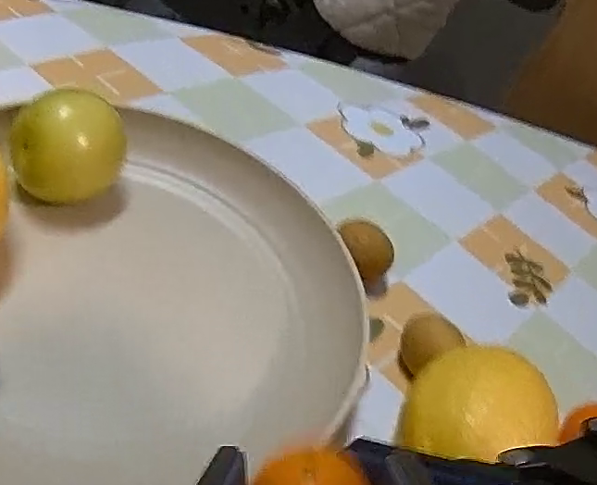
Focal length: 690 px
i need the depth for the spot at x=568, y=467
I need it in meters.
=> 0.158 meters
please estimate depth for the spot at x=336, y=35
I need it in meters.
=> 0.839 meters
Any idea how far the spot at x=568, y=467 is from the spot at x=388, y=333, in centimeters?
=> 13.6 centimeters
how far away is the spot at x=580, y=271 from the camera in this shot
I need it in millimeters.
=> 381 millimeters
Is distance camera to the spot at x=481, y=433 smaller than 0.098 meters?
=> no
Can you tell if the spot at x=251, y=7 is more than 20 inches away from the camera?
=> yes
